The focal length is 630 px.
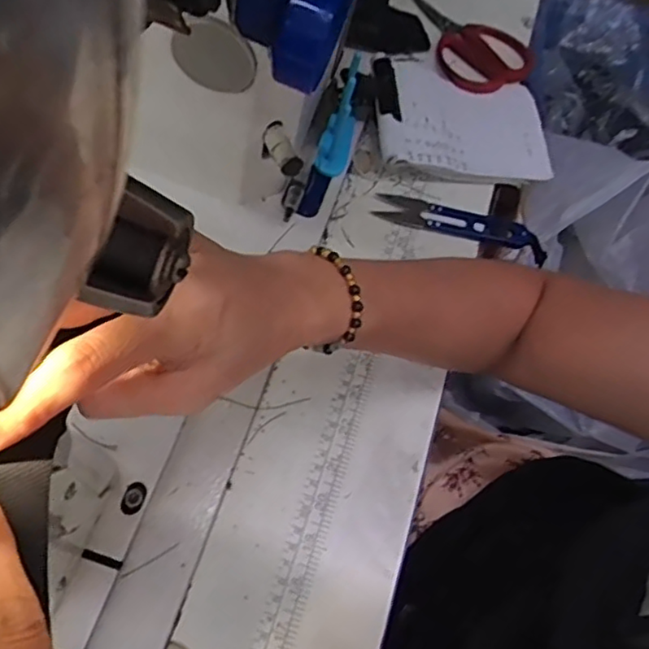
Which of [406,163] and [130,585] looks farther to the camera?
[406,163]

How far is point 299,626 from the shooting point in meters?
0.358

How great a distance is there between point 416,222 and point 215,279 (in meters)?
0.303

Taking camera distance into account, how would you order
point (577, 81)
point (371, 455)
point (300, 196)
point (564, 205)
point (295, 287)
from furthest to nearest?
point (577, 81) > point (564, 205) > point (300, 196) > point (371, 455) > point (295, 287)

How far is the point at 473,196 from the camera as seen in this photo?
51.6 cm

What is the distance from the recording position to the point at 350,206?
0.493 meters

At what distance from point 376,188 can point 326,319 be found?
25.4cm

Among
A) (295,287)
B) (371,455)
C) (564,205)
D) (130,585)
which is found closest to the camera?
(295,287)

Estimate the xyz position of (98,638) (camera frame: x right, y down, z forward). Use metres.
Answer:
(-0.122, 0.170, 0.341)

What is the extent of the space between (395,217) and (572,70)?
72.2 centimetres

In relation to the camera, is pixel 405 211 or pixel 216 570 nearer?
pixel 216 570

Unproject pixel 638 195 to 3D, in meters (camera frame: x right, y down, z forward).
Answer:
(0.330, -0.135, 0.663)

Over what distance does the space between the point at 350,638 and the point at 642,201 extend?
1.771 ft

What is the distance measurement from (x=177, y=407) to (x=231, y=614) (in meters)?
0.188

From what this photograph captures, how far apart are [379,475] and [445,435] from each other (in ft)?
0.991

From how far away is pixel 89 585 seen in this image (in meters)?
0.345

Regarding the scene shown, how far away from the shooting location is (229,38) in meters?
0.325

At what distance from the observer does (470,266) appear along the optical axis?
397 mm

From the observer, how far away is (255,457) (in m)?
0.400

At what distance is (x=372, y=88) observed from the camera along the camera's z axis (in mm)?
504

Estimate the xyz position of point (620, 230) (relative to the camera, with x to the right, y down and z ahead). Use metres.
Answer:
(0.322, -0.102, 0.686)

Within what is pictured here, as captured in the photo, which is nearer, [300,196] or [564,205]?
[300,196]

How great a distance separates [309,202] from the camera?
0.480 m
